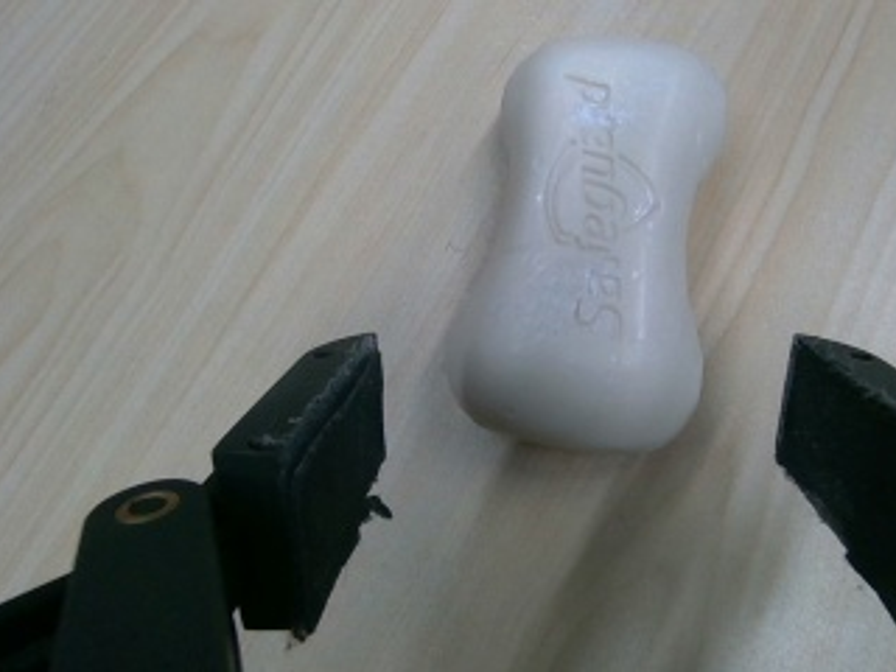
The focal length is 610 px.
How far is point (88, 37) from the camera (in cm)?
18.8
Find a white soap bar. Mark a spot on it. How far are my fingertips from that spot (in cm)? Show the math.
Where the fingertips would meet: at (581, 376), depth ≈ 11.4 cm
White soap bar: at (572, 343), depth ≈ 11.2 cm
Ahead = object depth − fingertip depth = 11.2 − 11.4 = -0.2 cm
Right of the fingertips ≈ -0.2 cm
Down from the fingertips ≈ -0.6 cm
Straight-line distance = √(ahead² + right² + down²) = √((-0.2)² + (-0.2)² + (-0.6)²) = 0.7 cm
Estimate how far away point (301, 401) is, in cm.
7.6
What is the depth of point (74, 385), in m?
0.157
